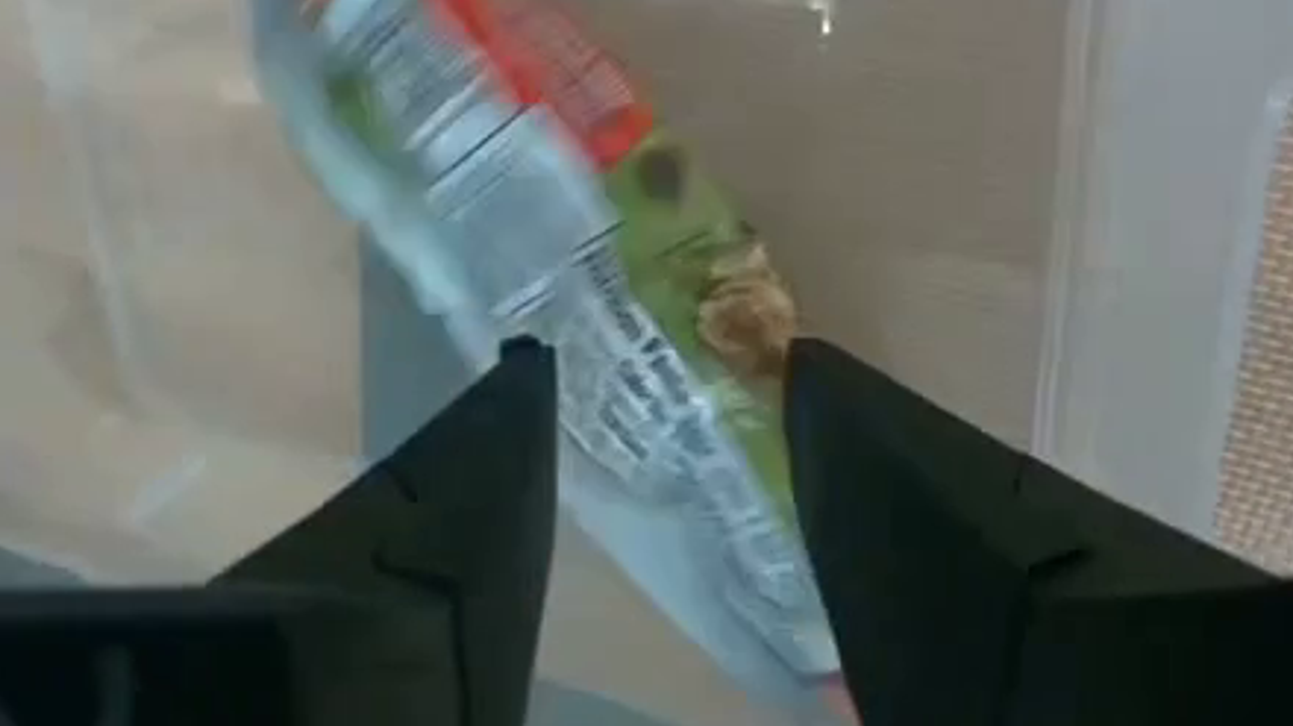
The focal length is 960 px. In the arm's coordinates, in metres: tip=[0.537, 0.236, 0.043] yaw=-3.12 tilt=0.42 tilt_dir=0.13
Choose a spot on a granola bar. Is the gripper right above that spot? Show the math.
Granola bar: pixel (533, 263)
Going straight down, the gripper lands at: (732, 327)
Gap right in the picture ≈ -0.026 m
Gap up in the picture ≈ 0.007 m
Picture right, in the arm's axes = (cos(yaw), sin(yaw)) = (cos(-3.12), sin(-3.12)) = (-1.000, -0.022)
Picture up, in the arm's axes = (-sin(yaw), cos(yaw)) = (0.022, -1.000)
Move = gap right × picture right + gap up × picture up = -0.026 × (-1.000, -0.022) + 0.007 × (0.022, -1.000) = (0.026, -0.006) m
Goal = tip + move = (0.537, 0.236) + (0.026, -0.006) = (0.563, 0.230) m
Length of the move = √(0.026² + (-0.006)²) = 0.027 m
Lined up (within 0.02 m)? 0.027 ≥ 0.02, so no
